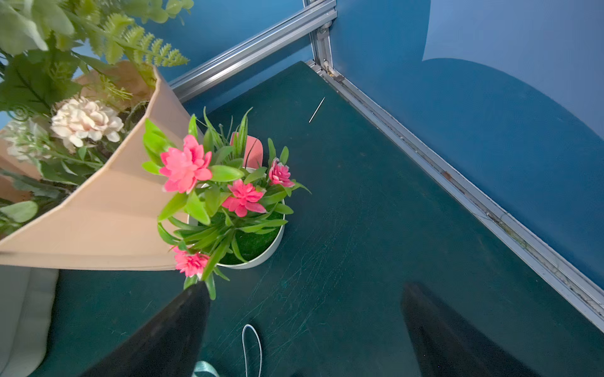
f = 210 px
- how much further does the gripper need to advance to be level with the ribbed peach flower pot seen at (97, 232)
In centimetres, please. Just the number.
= 7
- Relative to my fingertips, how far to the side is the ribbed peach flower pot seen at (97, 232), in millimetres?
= 165 to the left
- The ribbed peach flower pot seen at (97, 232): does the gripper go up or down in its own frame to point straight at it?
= down
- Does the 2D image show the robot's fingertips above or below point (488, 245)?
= below
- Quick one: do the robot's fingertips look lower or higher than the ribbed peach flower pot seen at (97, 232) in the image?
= lower
